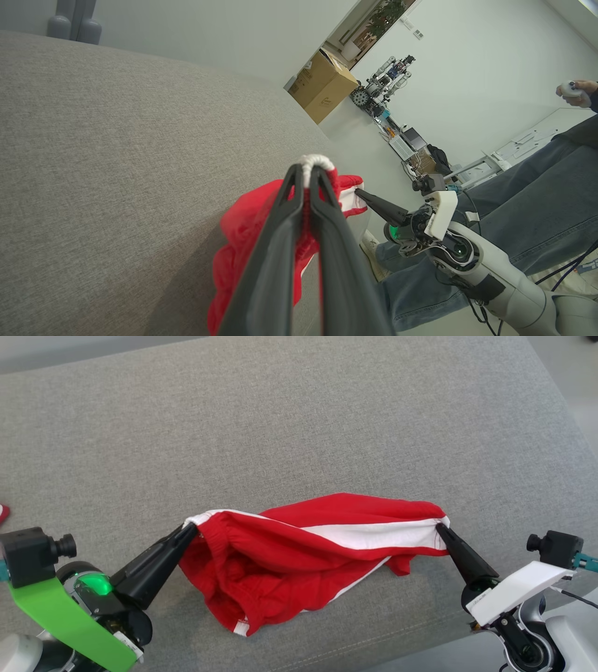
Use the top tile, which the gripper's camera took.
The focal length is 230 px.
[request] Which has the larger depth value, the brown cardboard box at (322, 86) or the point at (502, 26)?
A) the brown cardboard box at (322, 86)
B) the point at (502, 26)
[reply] B) the point at (502, 26)
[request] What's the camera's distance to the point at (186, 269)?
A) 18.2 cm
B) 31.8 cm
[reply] A) 18.2 cm
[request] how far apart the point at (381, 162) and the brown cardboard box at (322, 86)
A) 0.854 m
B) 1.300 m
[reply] B) 1.300 m
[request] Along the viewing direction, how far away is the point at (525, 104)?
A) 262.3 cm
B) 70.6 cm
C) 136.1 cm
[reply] A) 262.3 cm
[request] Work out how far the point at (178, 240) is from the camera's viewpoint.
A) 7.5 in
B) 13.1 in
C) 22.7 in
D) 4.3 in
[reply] A) 7.5 in
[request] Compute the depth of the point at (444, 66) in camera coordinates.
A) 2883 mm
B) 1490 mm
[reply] A) 2883 mm
